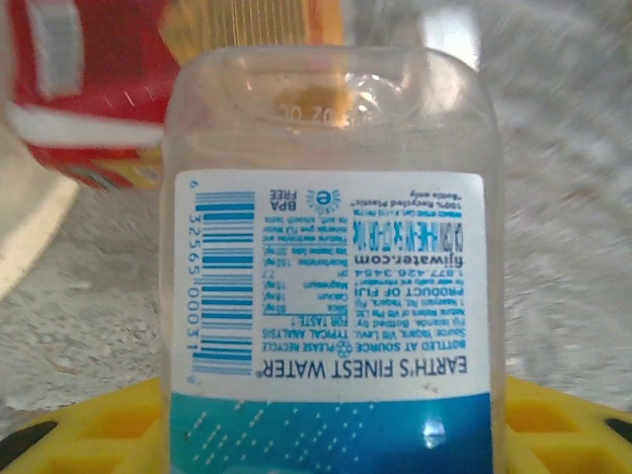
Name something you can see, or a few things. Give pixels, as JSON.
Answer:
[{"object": "clear plastic bottle", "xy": [331, 267]}]

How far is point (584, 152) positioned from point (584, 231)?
0.106ft

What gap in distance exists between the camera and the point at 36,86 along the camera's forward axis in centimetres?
10.0

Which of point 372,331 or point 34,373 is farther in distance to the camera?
point 34,373

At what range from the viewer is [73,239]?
15.2 centimetres

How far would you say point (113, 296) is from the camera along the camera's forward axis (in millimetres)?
148

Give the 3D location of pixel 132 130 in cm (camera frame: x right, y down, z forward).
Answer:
(-5.1, -2.9, 10.4)

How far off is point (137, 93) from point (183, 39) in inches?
0.71

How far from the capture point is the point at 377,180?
0.181 feet

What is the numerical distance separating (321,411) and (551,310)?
0.130m

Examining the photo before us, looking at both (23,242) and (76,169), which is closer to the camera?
(76,169)

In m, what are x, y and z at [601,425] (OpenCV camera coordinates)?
(0.044, 0.030, 0.060)

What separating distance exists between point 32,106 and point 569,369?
192 mm

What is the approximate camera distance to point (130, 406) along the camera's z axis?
0.230ft

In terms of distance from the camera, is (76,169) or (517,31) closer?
(76,169)

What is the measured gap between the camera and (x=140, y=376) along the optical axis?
144mm

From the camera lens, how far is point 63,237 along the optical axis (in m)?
0.152

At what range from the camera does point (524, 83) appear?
0.158 metres
